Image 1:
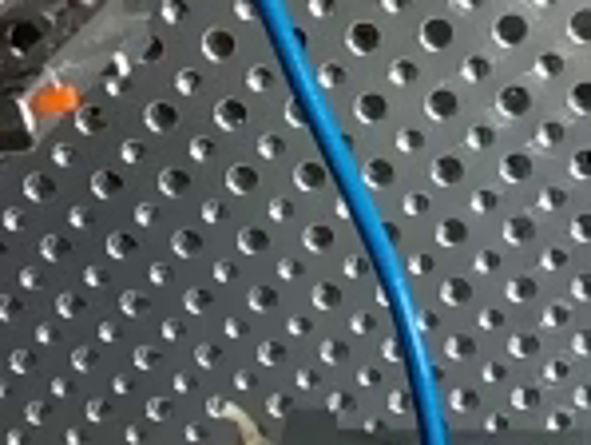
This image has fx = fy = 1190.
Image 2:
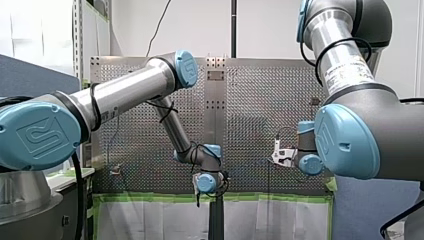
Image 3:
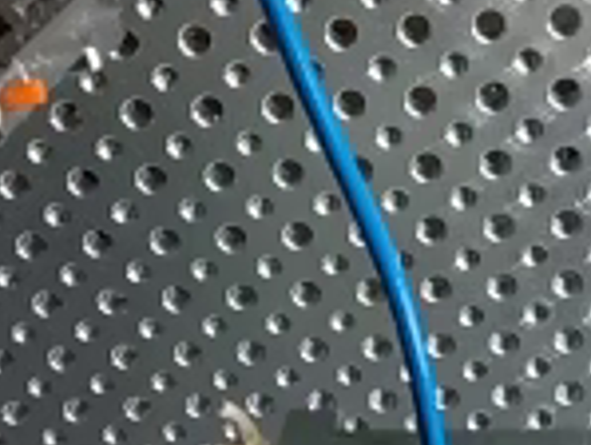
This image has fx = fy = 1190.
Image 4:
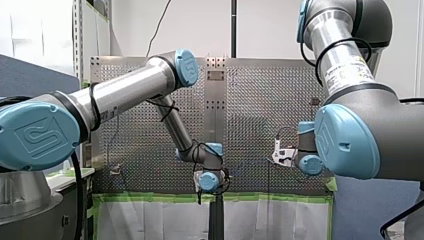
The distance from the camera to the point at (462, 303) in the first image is 36.2 cm.
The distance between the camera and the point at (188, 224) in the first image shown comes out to 36.5 cm.
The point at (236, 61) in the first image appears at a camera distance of 34.0 cm.
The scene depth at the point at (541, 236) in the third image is 34.7 cm.
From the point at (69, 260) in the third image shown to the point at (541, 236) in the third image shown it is 14.2 cm.
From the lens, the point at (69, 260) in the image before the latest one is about 37.3 cm away.
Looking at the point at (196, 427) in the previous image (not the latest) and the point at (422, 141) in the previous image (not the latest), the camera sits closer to the point at (422, 141) in the previous image (not the latest).
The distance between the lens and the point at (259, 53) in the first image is 33.8 cm.
